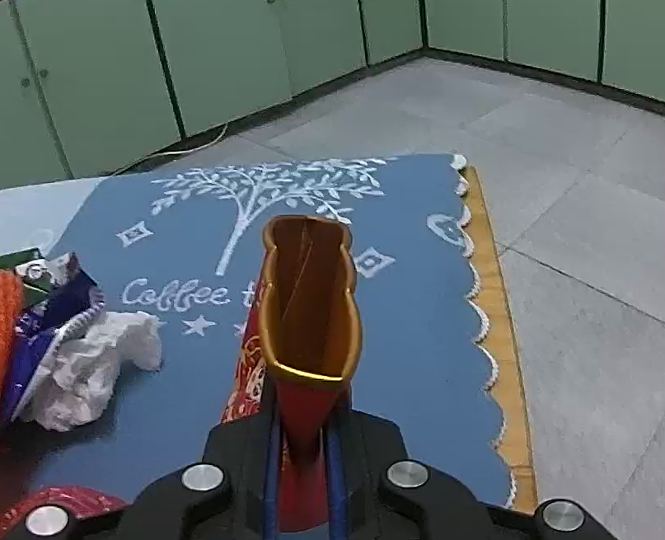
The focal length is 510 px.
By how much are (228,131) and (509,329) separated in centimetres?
177.1

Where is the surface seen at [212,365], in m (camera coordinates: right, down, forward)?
(-0.064, 0.052, 0.263)

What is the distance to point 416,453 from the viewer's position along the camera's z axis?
0.210m

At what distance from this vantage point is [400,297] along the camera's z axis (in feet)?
0.944

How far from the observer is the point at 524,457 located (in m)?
0.208

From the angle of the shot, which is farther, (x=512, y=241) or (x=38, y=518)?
(x=512, y=241)

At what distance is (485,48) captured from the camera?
2.128 meters

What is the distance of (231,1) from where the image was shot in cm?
158.5

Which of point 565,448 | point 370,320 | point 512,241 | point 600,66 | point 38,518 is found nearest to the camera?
point 38,518

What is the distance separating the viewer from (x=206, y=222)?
375mm

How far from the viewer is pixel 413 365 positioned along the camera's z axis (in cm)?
24.9

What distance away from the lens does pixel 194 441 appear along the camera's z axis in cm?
22.5

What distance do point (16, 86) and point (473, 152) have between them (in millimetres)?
1424

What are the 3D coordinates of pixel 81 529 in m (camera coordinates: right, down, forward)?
(-0.039, 0.042, 0.065)

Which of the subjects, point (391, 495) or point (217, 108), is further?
point (217, 108)

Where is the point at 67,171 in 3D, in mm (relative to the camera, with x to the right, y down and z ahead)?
(-864, -319, 1469)

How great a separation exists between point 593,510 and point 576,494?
4.0cm

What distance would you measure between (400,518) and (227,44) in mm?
1833

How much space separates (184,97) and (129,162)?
0.979 feet

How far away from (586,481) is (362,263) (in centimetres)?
60.5

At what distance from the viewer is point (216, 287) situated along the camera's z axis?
1.028 ft

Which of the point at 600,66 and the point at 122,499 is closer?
the point at 122,499

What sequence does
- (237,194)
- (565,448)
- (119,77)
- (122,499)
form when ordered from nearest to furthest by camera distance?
(122,499)
(237,194)
(565,448)
(119,77)
